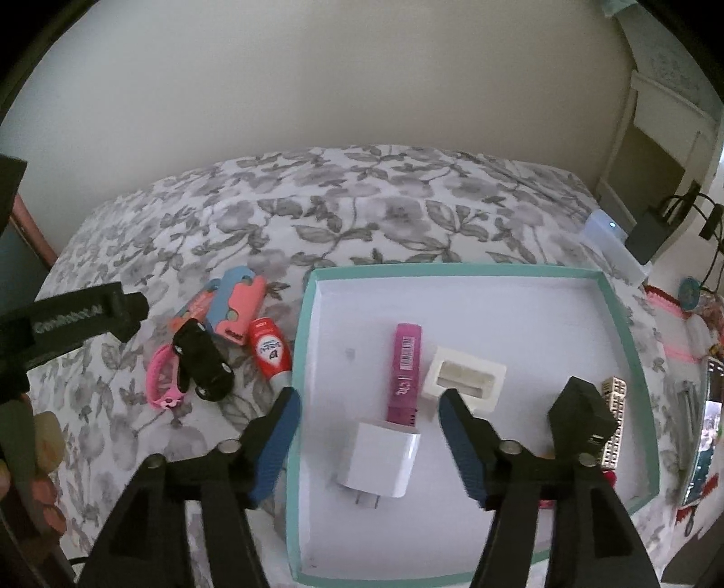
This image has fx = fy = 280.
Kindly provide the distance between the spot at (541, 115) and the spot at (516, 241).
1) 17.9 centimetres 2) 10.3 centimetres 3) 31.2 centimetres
3) 31.2 centimetres
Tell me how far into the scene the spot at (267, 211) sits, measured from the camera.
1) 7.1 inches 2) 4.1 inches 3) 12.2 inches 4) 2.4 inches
3) 12.2 inches
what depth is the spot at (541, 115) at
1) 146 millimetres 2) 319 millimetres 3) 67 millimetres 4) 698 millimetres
2) 319 millimetres
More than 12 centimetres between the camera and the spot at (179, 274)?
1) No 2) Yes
2) Yes
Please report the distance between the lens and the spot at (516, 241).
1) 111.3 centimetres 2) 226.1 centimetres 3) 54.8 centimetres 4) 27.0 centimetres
4) 27.0 centimetres
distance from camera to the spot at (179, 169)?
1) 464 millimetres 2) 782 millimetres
1) 464 millimetres
